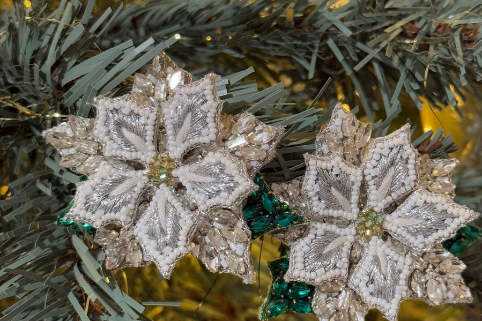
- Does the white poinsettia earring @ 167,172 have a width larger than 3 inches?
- No.
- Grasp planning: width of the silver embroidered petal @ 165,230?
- Best guess: 0.5 inches.
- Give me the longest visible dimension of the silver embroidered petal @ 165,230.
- Somewhere around 0.8 inches.
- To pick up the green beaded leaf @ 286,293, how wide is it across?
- Somewhere near 0.5 inches.
